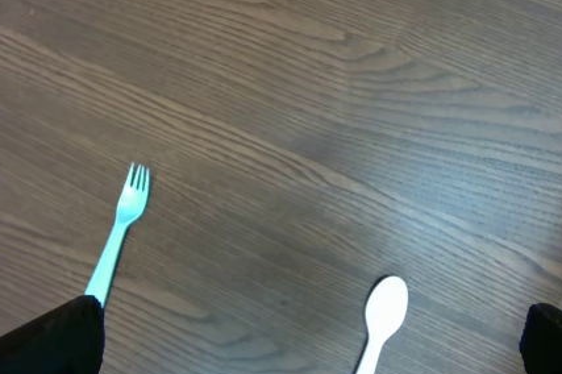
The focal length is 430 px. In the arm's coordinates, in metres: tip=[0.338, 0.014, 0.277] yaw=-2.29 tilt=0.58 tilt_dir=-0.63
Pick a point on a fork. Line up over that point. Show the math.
Fork: at (136, 190)
Going straight down, the gripper lands at: (336, 244)
Gap right in the image ≈ -0.182 m
Gap up in the image ≈ 0.047 m
Image right, in the arm's axes = (cos(yaw), sin(yaw)) = (cos(-2.29), sin(-2.29)) = (-0.659, -0.752)
Image up, in the arm's axes = (-sin(yaw), cos(yaw)) = (0.752, -0.659)
Move = gap right × image right + gap up × image up = -0.182 × (-0.659, -0.752) + 0.047 × (0.752, -0.659) = (0.155, 0.106) m
Target = tip + move = (0.338, 0.014) + (0.155, 0.106) = (0.493, 0.120) m
Distance to move = √(0.155² + 0.106²) = 0.188 m
Lined up to begin with (within 0.02 m)? 0.188 ≥ 0.02, so no
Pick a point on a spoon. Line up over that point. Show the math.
Spoon: at (387, 302)
Going straight down, the gripper lands at: (336, 244)
Gap right in the image ≈ 0.044 m
Gap up in the image ≈ -0.048 m
Image right, in the arm's axes = (cos(yaw), sin(yaw)) = (cos(-2.29), sin(-2.29)) = (-0.659, -0.752)
Image up, in the arm's axes = (-sin(yaw), cos(yaw)) = (0.752, -0.659)
Move = gap right × image right + gap up × image up = 0.044 × (-0.659, -0.752) + (-0.048) × (0.752, -0.659) = (-0.065, -0.001) m
Target = tip + move = (0.338, 0.014) + (-0.065, -0.001) = (0.273, 0.013) m
Distance to move = √((-0.065)² + (-0.001)²) = 0.065 m
Lined up to begin with (within 0.02 m)? 0.065 ≥ 0.02, so no
